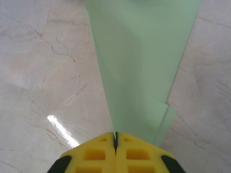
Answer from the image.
gripper approach distance the pale green paper plane at (140, 54):
2 in
the pale green paper plane at (140, 54) L/R of the jaws:
right
